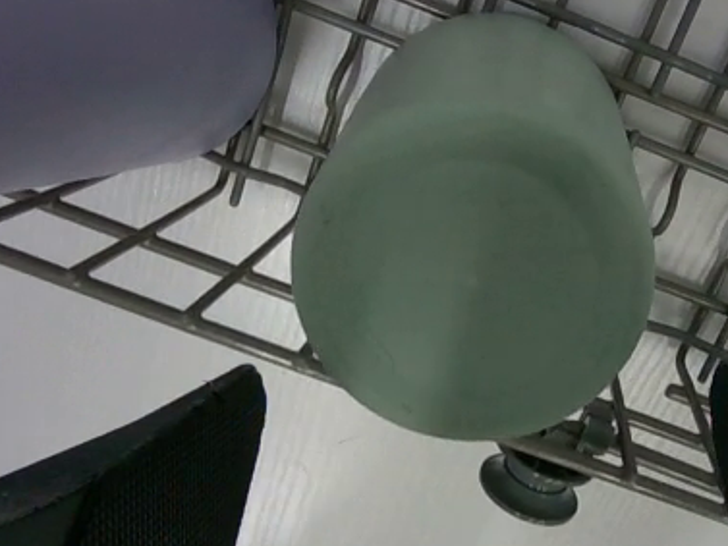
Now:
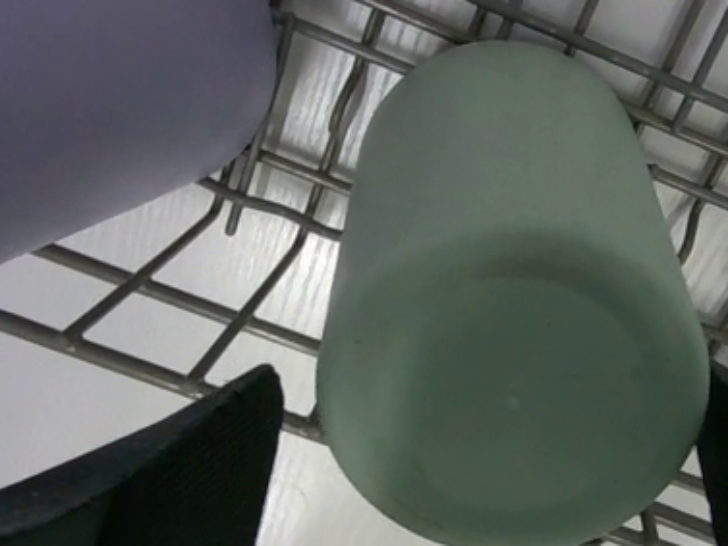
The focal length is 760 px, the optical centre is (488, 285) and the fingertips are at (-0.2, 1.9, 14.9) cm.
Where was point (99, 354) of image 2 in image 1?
[103, 290]
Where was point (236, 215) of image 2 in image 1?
[239, 186]
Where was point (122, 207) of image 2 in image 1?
[128, 149]
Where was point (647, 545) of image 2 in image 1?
[626, 478]
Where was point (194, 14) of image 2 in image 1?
out of view
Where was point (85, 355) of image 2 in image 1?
[90, 291]
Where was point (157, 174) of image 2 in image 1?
[160, 129]
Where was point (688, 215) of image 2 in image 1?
[670, 182]
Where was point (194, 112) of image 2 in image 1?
[196, 70]
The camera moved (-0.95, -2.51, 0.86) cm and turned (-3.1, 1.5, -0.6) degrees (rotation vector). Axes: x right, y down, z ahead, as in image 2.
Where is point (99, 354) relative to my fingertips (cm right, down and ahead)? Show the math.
Match in image 1: (103, 290)
Lens distortion: small
Without the rotation = (103, 290) rotated by (3.1, -1.5, 0.6) degrees = (77, 244)
Shift in y = 244 - 354 = -110 px
Pixels from centre = 244 - 285 = -41 px
Depth = (focal length · move down - pixels from centre · move ahead) / shift = (760 · (-2.51) - (-41) · 0.86) / (-110) = (-1907.6 - (-35.26)) / (-110) = -1872.34 / (-110) = 17.0 cm
Right of the camera = (x - centre x) · depth / focal length = (99 - 488) · 17.0 / 760 = -8.7 cm
Down from the camera = (y - centre y) · depth / focal length = (354 - 285) · 17.0 / 760 = 1.5 cm
From the fingertips = (right, down, depth) - fingertips = (-8.7, 1.5, 17.0) - (-0.2, 1.9, 14.9) = (-8.5, -0.4, 2.1) cm
Between the fingers? no
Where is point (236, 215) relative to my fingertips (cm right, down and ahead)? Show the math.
Match in image 1: (239, 186)
Lens distortion: small
Without the rotation = (239, 186) rotated by (3.1, -1.5, 0.6) degrees = (216, 140)
Shift in y = 140 - 215 = -75 px
Pixels from centre = 140 - 285 = -145 px
Depth = (focal length · move down - pixels from centre · move ahead) / shift = (760 · (-2.51) - (-145) · 0.86) / (-75) = (-1907.6 - (-124.7)) / (-75) = -1782.9 / (-75) = 23.8 cm
Right of the camera = (x - centre x) · depth / focal length = (236 - 488) · 23.8 / 760 = -7.9 cm
Down from the camera = (y - centre y) · depth / focal length = (215 - 285) · 23.8 / 760 = -2.2 cm
From the fingertips = (right, down, depth) - fingertips = (-7.9, -2.2, 23.8) - (-0.2, 1.9, 14.9) = (-7.7, -4.1, 8.9) cm
Between the fingers? no
